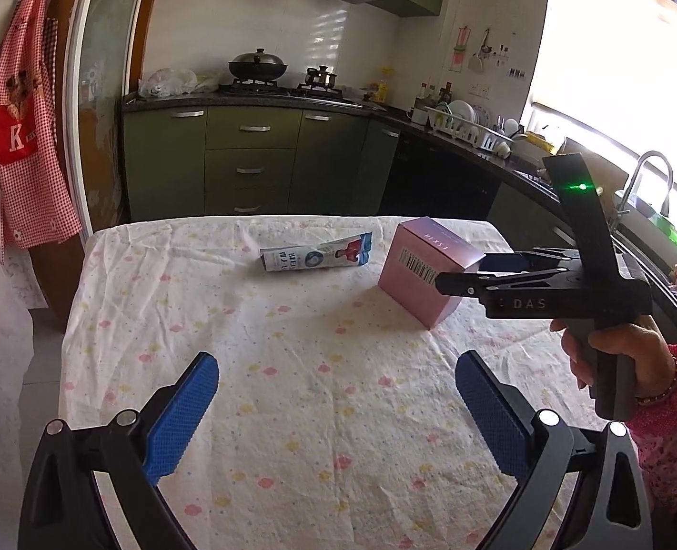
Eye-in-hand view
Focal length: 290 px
- depth difference (the point at (341,140) farther than the point at (467,185)): 0.441 m
- direct distance the point at (219,191)–the point at (467,185): 1.139 m
- distance between the point at (267,250) and the point at (242,252): 0.030 m
- the point at (219,191) distance to camera: 1.341 m
